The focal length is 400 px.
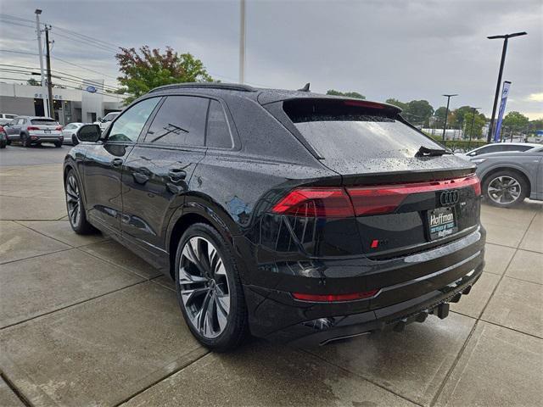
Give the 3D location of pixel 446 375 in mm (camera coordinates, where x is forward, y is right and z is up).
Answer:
(2443, 1082, -1061)

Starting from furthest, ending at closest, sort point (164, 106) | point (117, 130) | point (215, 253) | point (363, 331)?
point (117, 130) > point (164, 106) > point (215, 253) > point (363, 331)

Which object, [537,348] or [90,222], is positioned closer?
[537,348]

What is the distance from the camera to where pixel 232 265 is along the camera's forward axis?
7.33ft

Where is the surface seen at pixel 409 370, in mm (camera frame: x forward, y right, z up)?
(2461, 858, -1043)

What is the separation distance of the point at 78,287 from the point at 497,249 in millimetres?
4952

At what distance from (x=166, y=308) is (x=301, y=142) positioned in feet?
5.93

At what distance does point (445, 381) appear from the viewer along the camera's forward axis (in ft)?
7.80

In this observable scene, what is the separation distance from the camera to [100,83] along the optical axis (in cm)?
5184

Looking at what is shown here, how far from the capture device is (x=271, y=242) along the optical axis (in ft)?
6.51

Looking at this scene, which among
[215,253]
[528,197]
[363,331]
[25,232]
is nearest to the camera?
[363,331]

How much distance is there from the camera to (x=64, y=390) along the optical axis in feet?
7.06

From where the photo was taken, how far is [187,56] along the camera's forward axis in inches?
1182

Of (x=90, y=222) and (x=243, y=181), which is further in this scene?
(x=90, y=222)

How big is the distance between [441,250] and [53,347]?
2.48 m

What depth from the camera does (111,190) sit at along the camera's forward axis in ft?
12.1

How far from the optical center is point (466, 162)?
276 centimetres

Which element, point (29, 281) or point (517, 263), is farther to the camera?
point (517, 263)

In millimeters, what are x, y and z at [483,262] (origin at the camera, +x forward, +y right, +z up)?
(2771, 1483, -413)

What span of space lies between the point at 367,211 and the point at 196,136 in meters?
1.44

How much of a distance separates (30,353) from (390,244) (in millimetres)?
2276

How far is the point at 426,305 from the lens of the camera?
2209 millimetres

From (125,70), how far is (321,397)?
32.4m
